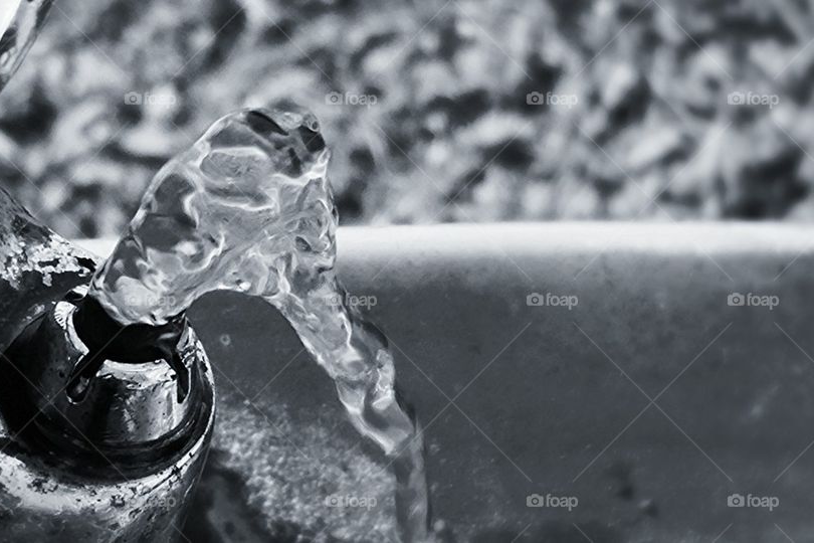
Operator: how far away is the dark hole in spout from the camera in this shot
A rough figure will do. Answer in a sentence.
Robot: I'd estimate 36 cm.
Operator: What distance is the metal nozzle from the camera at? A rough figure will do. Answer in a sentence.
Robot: Its depth is about 36 cm.
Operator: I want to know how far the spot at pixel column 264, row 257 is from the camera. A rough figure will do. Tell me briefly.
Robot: About 39 cm from the camera.
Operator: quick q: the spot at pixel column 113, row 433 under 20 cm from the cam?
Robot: no
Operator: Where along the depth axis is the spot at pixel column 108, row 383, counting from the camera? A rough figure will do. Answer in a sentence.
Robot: The camera is 36 cm from the spot at pixel column 108, row 383.
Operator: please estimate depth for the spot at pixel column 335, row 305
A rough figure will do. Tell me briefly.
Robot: Looks like 40 cm.
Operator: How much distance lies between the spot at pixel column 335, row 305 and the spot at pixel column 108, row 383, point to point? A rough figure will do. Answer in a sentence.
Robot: It comes to 6 cm.
